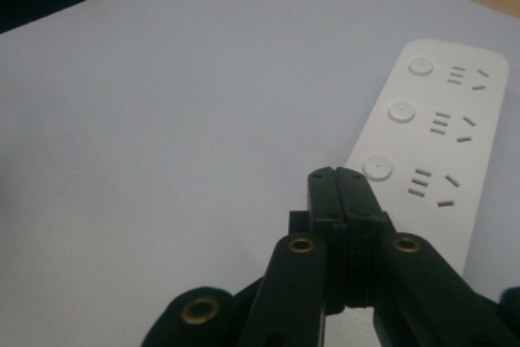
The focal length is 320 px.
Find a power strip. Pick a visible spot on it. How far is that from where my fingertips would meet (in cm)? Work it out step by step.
Where the fingertips would meet: pixel (324, 198), depth ≈ 11.2 cm
Power strip: pixel (420, 154), depth ≈ 16.1 cm
Forward = object depth - fingertip depth = 16.1 - 11.2 = 4.9 cm
Right of the fingertips ≈ 5.4 cm
Down from the fingertips ≈ -1.9 cm
Straight-line distance = √(forward² + right² + down²) = √(4.9² + 5.4² + (-1.9)²) = 7.5 cm
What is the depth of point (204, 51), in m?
0.28
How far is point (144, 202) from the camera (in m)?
0.20
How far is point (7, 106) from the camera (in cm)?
27.2
